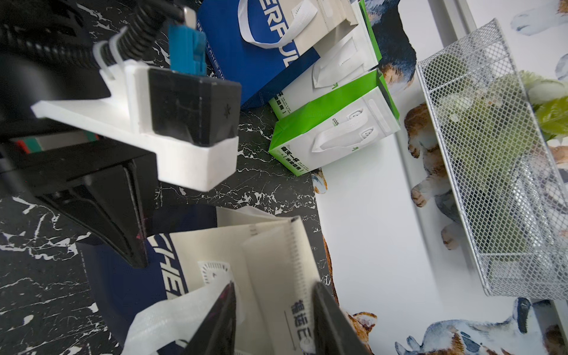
The picture puts pixel (373, 140) at a depth of 41.6 centimetres.
Pixel (265, 41) is at a depth of 34.6 centimetres.
Relative to the camera, pixel (285, 339) sits at a depth of 8.8 centimetres.
The camera is separated from pixel (445, 303) by 43.0 centimetres.
The picture puts pixel (308, 320) at a depth of 8.3 centimetres.
From the viewpoint of this photo, pixel (462, 235) is 41.1 centimetres away.
